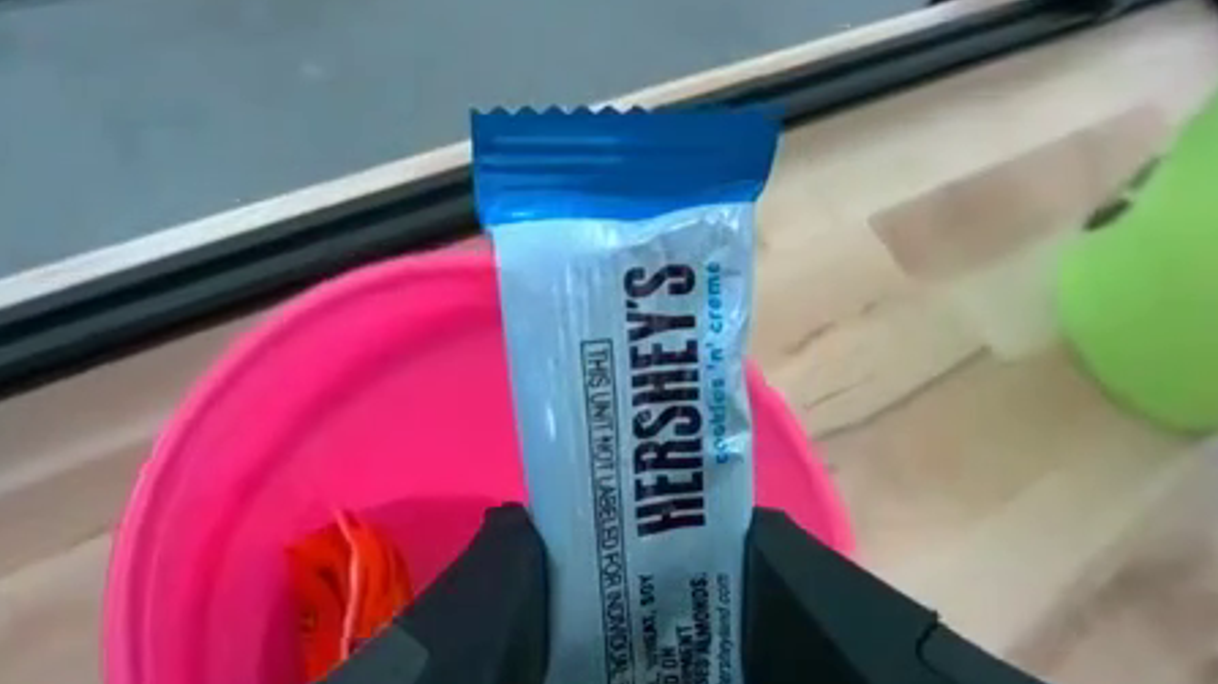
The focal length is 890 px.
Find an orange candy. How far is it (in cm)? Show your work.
Location: (336, 587)
Edges: (295, 622), (391, 541)
Apparent size = sqrt((391 - 295)**2 + (622 - 541)**2) = 126 px
True size ~ 3.3 cm
Depth = focal length * true size / apparent size = 890 * 3.3 / 126 = 23.3 cm
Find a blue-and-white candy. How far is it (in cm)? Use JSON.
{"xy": [625, 415], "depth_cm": 9.8}
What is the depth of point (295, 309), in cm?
17.8
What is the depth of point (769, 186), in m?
0.380
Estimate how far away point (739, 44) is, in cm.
165.3
